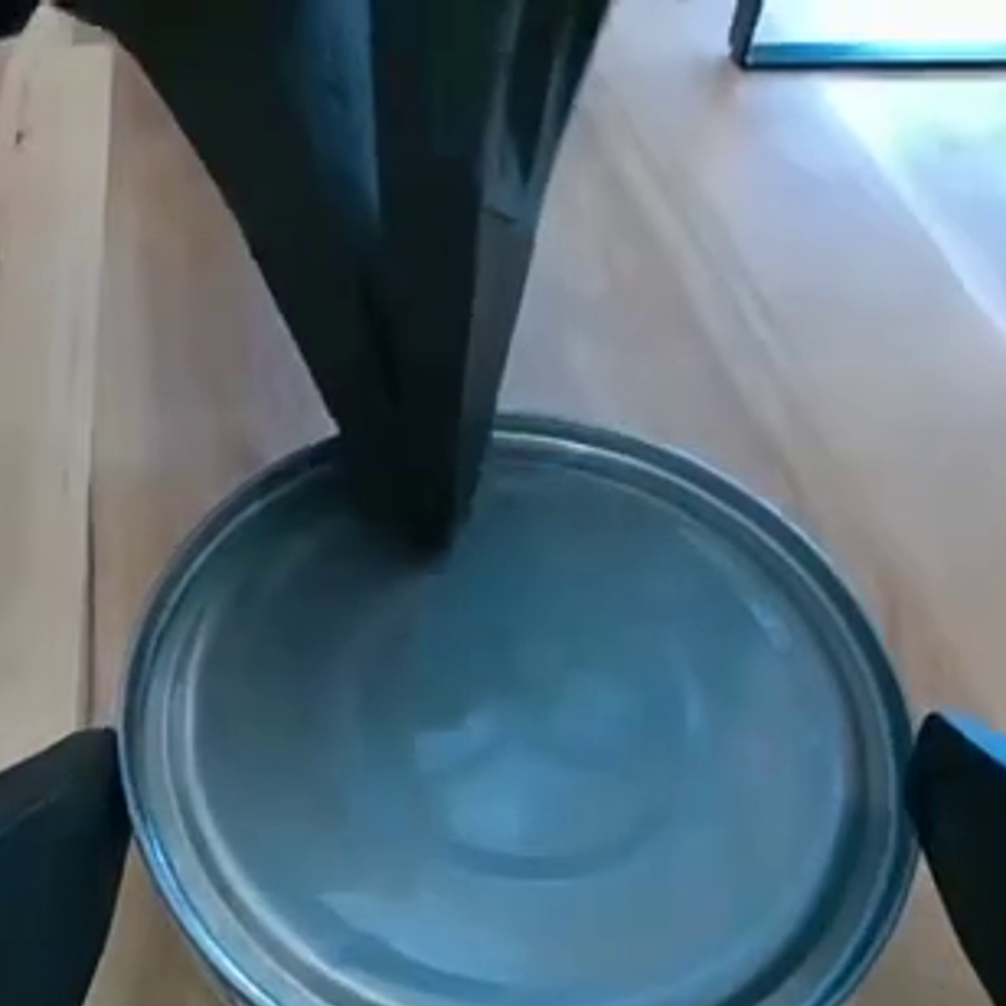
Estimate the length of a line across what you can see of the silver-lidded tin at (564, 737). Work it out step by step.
Physical span ≈ 8.0 cm
Opposite edges: (199, 955), (836, 576)
Span in the image = √((836 − 199)² + (955 − 576)²) = 741 px
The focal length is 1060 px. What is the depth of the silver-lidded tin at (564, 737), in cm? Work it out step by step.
Distance from the camera = focal length × physical span / span in the image = 1060 × 8.0 / 741 = 11.4 cm
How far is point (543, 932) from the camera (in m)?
0.101
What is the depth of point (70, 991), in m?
0.092
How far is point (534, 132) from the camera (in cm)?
11.8
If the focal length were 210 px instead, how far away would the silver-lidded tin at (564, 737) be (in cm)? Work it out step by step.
Distance from the camera = focal length × physical span / span in the image = 210 × 8.0 / 741 = 2.3 cm
